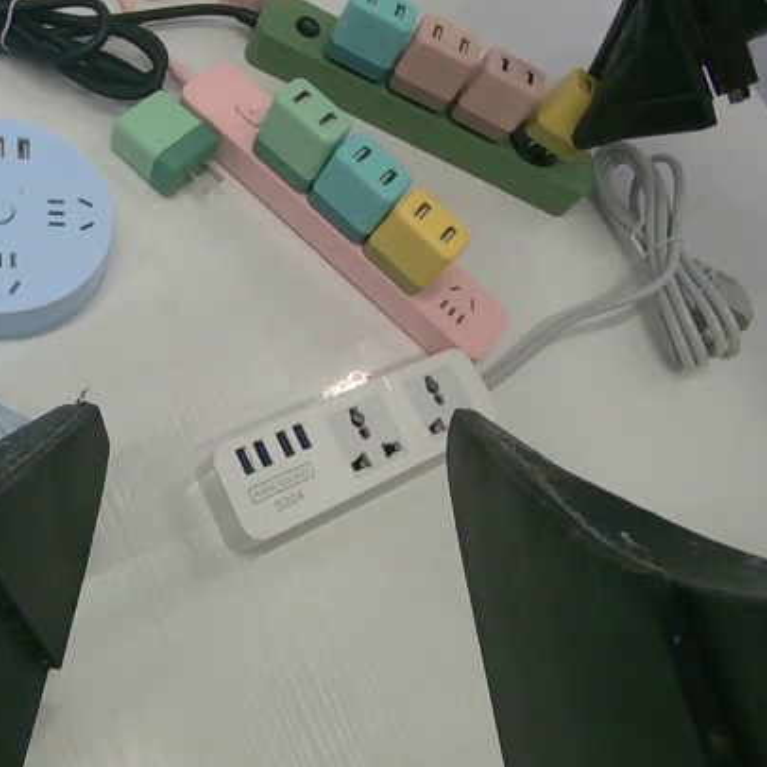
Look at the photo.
Question: Of the green strip near column 282, row 51 and the green plug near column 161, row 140, how many sit further right in the photo than the green plug: one or none?
Answer: one

Question: In the image, which direction should the pink power strip near column 454, row 312 be nudged to increase its distance from the green plug, right or left?
Answer: right

Question: When swapping the pink power strip near column 454, row 312 and the green strip near column 282, row 51, which object travels toward the left of the frame: the pink power strip near column 454, row 312 or the green strip near column 282, row 51?
Answer: the pink power strip

Question: Viewed upside down, would the pink power strip near column 454, row 312 look lower in the photo than the green strip near column 282, row 51?
Answer: no

